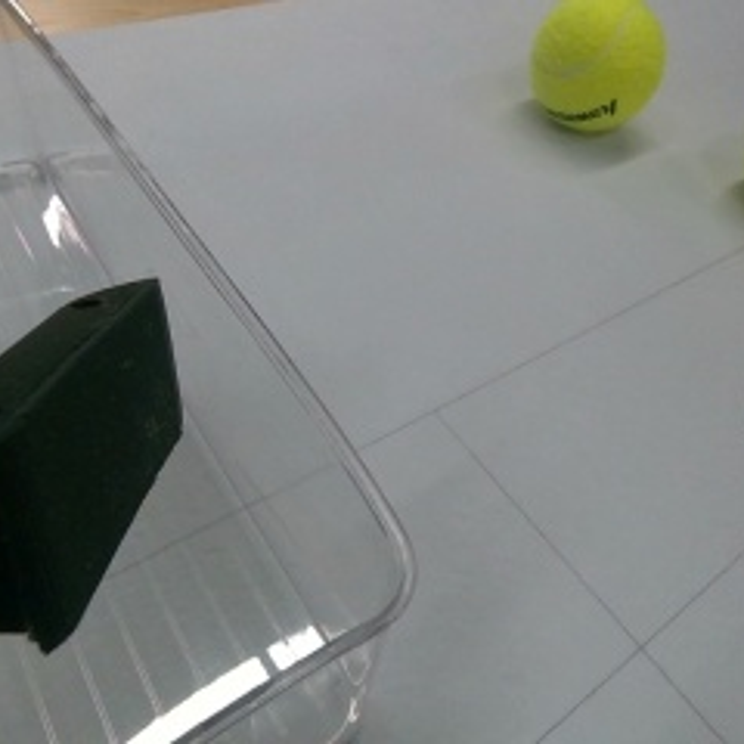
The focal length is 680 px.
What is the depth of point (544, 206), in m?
0.306
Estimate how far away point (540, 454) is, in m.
0.215
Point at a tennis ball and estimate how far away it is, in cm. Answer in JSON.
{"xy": [599, 44], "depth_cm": 31.1}
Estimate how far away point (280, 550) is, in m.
0.180
